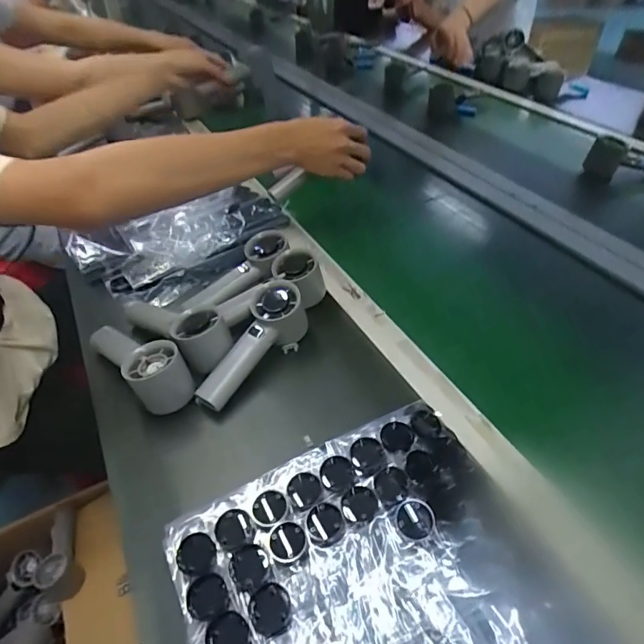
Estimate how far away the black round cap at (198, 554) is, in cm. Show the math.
Edge pixels: (196, 532), (196, 576)
Real span ≈ 3.4 cm
Span in pixels = 576 - 532 = 44 px
Focal length ≈ 460 px
Depth = focal length × real span / span in pixels = 460 × 3.4 / 44 = 35.5 cm
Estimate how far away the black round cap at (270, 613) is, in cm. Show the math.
Edge pixels: (268, 582), (268, 638)
Real span ≈ 3.9 cm
Span in pixels = 638 - 582 = 56 px
Depth = focal length × real span / span in pixels = 460 × 3.9 / 56 = 32.0 cm
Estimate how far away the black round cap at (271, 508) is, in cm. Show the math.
Edge pixels: (269, 490), (269, 527)
Real span ≈ 3.0 cm
Span in pixels = 527 - 490 = 37 px
Depth = focal length × real span / span in pixels = 460 × 3.0 / 37 = 37.3 cm
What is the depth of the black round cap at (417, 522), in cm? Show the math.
Edge pixels: (415, 499), (415, 540)
Real span ≈ 3.3 cm
Span in pixels = 540 - 499 = 41 px
Depth = focal length × real span / span in pixels = 460 × 3.3 / 41 = 37.0 cm
